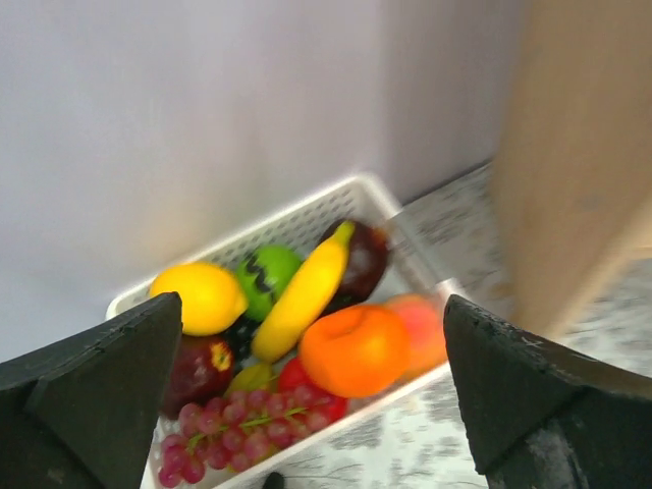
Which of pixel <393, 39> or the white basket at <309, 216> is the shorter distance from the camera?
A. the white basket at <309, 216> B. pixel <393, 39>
B
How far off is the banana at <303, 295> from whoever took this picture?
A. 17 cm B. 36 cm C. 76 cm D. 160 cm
B
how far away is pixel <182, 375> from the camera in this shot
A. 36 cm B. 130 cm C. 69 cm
A
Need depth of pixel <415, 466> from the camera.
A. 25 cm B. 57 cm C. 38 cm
C
